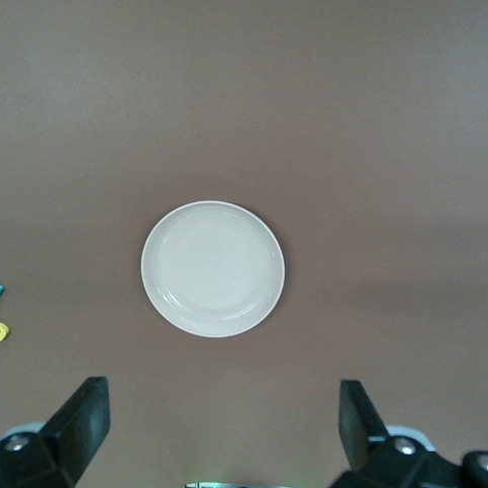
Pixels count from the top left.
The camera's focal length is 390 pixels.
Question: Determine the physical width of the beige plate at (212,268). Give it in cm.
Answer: 20.0

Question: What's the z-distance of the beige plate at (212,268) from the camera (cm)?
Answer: 56.4

